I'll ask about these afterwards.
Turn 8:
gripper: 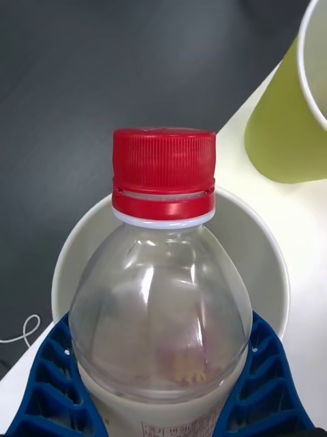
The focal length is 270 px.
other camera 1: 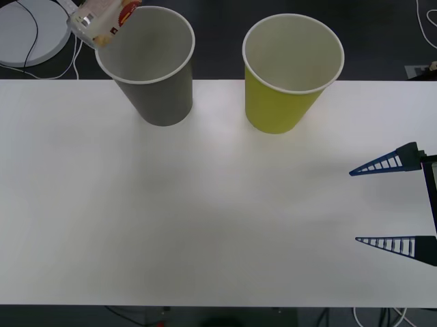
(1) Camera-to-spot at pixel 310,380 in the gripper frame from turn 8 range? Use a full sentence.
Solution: The distance between the lens and the spot at pixel 310,380 in the gripper frame from turn 8 is 0.46 meters.
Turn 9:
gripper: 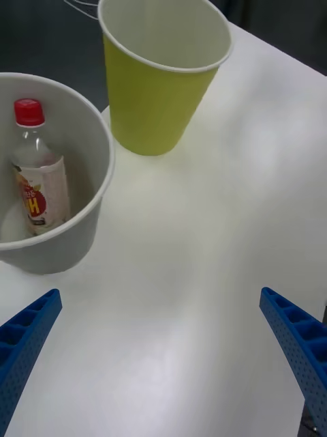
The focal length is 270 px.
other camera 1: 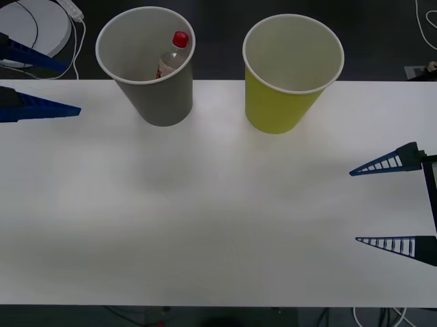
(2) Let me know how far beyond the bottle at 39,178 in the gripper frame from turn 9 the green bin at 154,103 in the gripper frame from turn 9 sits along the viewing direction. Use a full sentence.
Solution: From the viewpoint, the green bin at 154,103 in the gripper frame from turn 9 is farther than the bottle at 39,178 in the gripper frame from turn 9 by approximately 0.08 meters.
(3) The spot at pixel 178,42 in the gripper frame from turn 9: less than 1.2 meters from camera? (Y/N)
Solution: Y
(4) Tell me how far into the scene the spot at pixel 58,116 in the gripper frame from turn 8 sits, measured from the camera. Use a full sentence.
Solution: The photo places the spot at pixel 58,116 in the gripper frame from turn 8 at a depth of 1.21 meters.
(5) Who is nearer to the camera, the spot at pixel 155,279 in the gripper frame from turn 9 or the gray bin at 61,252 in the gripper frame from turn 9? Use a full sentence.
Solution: The nearer to the camera, of the spot at pixel 155,279 in the gripper frame from turn 9 and the gray bin at 61,252 in the gripper frame from turn 9, is the gray bin at 61,252 in the gripper frame from turn 9.
